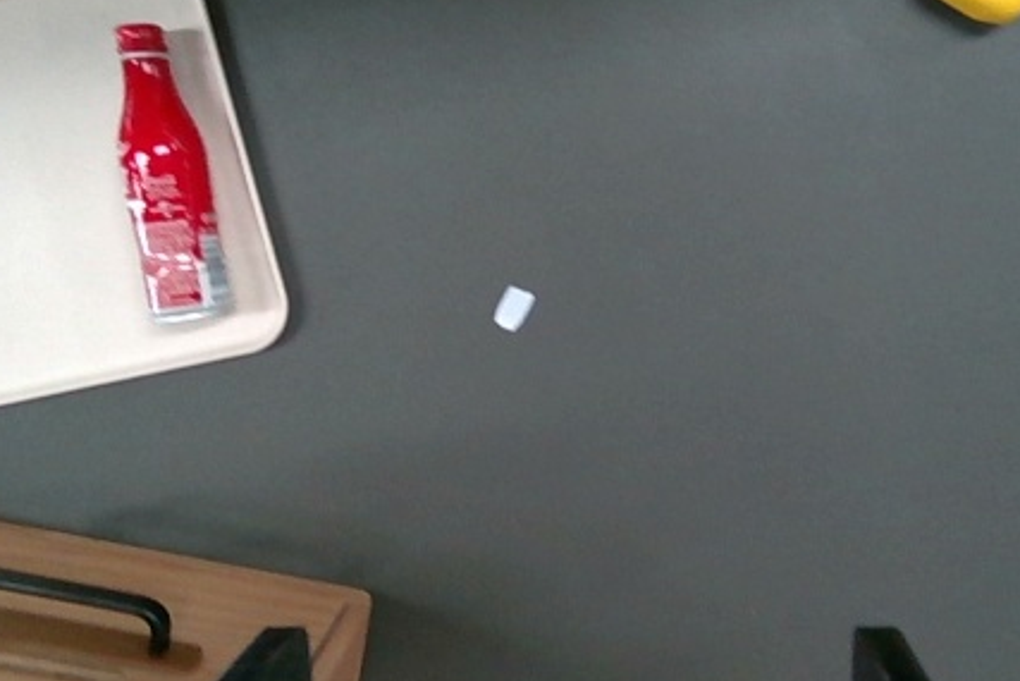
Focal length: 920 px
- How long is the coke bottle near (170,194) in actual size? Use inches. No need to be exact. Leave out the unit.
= 7
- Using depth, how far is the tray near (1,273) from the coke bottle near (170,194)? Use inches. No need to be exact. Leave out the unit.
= 6
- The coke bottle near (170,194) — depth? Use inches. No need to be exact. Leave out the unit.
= 23
